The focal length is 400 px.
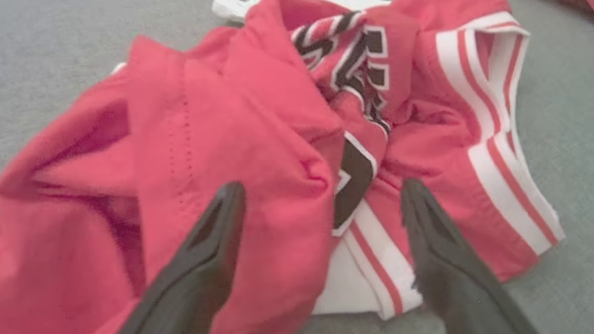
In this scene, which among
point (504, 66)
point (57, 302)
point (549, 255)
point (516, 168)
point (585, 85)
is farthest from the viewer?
point (585, 85)

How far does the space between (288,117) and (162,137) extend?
0.132 ft

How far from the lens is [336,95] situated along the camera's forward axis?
171mm

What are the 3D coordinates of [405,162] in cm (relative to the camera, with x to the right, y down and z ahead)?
(4.8, -0.2, 17.2)

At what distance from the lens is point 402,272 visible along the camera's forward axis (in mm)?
146

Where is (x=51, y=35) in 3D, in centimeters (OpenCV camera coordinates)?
(-14.6, -7.8, 23.8)

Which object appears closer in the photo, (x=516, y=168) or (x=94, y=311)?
(x=94, y=311)

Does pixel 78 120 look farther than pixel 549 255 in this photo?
No

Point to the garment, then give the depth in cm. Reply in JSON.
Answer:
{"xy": [208, 116], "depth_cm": 11.7}

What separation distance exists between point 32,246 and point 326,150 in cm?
9.2

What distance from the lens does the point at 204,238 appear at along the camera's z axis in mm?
87

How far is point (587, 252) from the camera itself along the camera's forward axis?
6.93 inches

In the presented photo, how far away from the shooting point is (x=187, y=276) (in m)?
0.08

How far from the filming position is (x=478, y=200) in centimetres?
15.0

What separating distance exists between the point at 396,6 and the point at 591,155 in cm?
14.3

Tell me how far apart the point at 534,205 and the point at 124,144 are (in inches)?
5.96

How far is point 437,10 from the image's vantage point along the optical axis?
22.2 cm

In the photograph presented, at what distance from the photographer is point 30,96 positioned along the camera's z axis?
19.8 centimetres
